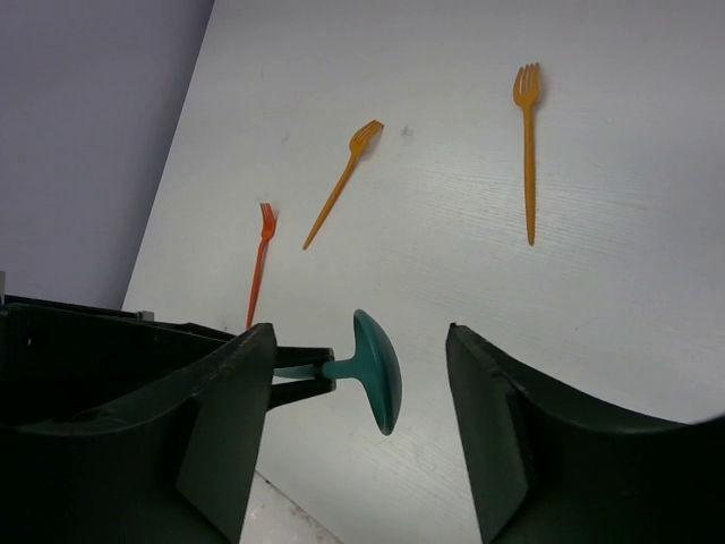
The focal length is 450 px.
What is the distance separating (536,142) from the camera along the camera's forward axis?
0.411 meters

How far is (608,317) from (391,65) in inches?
14.39

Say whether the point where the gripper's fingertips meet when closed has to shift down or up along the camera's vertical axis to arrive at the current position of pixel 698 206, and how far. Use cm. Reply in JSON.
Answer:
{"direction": "up", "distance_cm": 6.9}

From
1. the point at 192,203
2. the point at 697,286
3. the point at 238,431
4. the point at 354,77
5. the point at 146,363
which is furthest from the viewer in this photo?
the point at 192,203

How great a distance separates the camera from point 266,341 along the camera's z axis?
14.1 cm

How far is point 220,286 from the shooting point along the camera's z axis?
2.100ft

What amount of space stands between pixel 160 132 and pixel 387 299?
57.5 cm

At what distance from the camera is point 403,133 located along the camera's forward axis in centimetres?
49.9

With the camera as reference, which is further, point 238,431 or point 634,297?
point 634,297

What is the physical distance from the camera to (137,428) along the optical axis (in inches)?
2.47

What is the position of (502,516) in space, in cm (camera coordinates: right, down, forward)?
(3.0, 5.1, 9.2)

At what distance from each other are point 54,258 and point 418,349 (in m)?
0.627

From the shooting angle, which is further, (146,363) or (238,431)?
(146,363)

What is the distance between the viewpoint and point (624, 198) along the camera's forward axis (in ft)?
1.190

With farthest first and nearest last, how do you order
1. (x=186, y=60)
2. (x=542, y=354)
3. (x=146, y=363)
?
1. (x=186, y=60)
2. (x=542, y=354)
3. (x=146, y=363)

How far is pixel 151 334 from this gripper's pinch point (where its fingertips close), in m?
0.073

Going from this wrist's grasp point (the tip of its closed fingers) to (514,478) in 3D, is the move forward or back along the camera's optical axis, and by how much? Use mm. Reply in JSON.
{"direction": "back", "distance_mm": 65}

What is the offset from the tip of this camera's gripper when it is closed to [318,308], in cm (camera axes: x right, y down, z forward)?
(-4.7, 2.5, 37.9)

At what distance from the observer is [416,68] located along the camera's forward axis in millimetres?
503

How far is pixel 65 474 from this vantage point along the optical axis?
51mm

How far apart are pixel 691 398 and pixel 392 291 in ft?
0.875

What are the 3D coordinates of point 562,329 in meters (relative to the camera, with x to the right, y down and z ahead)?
(0.172, 0.050, 0.375)

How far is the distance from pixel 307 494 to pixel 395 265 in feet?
0.897

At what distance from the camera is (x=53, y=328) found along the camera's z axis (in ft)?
0.452

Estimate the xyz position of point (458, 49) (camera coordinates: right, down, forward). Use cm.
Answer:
(10.7, -23.7, 47.6)

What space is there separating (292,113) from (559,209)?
0.380m
